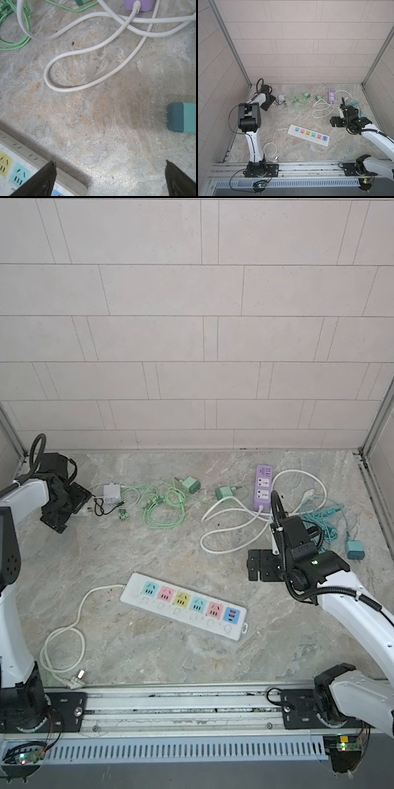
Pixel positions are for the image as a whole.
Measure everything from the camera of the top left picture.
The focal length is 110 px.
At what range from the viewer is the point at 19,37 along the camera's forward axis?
0.29 m

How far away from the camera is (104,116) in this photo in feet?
0.67

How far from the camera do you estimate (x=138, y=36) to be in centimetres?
20.8

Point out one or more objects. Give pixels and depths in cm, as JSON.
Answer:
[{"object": "teal plug", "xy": [190, 118], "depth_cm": 14.1}]

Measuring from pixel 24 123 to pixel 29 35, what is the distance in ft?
0.54

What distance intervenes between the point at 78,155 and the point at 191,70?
0.24 metres

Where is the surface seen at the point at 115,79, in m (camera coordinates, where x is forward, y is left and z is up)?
(0.208, -0.034, 0.032)

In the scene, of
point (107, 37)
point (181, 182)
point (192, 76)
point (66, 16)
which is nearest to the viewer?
point (181, 182)

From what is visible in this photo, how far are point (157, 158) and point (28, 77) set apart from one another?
302mm

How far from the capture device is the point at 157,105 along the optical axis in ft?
0.59

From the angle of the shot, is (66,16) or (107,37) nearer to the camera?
(107,37)

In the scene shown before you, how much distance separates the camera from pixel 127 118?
191mm

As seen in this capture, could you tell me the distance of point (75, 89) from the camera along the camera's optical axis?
21.8 centimetres

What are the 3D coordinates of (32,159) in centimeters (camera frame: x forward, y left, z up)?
(20.6, 11.8, -10.5)

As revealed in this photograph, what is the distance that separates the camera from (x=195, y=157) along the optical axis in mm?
152

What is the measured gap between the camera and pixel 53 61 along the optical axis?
0.25 meters

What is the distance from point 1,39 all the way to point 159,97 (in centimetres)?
38.7
